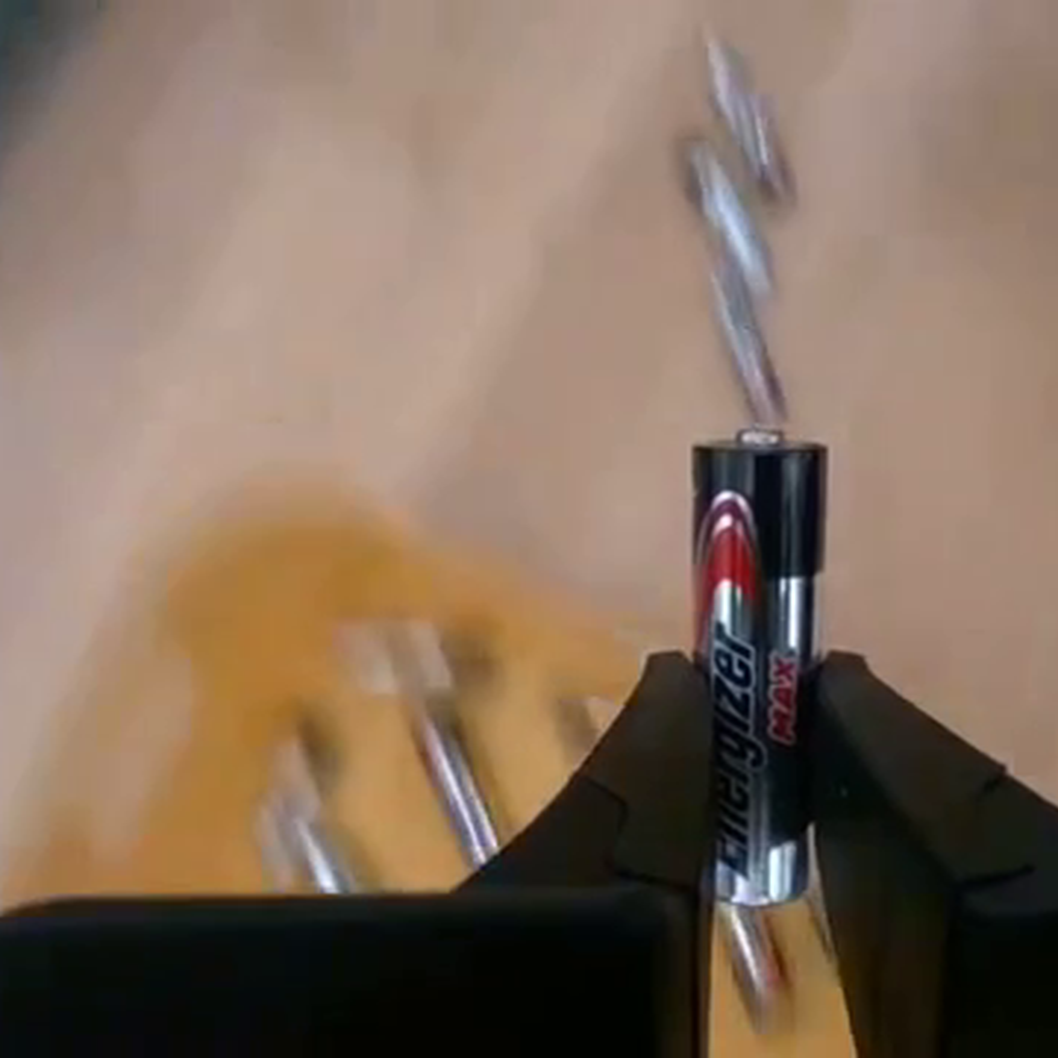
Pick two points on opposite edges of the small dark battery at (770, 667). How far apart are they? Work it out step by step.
True size ≈ 1.1 cm
Opposite edges: (700, 667), (812, 667)
Size in pixels = 812 - 700 = 112 px
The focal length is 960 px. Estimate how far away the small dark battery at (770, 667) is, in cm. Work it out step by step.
Depth = focal length * true size / size in pixels = 960 * 1.1 / 112 = 9.4 cm
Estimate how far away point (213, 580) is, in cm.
27.7
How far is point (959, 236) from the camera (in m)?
0.273
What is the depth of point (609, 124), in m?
0.283
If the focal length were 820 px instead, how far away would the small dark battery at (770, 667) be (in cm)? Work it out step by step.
Depth = focal length * true size / size in pixels = 820 * 1.1 / 112 = 8.1 cm
